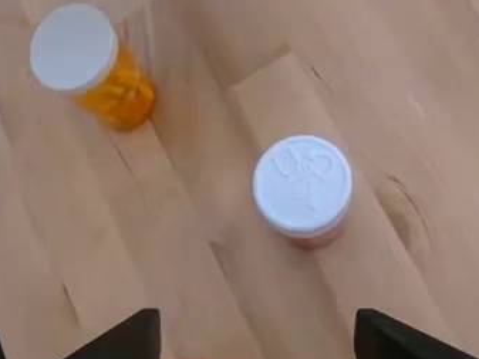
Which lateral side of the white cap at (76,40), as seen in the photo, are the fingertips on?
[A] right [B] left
A
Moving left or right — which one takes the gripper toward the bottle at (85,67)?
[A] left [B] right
A
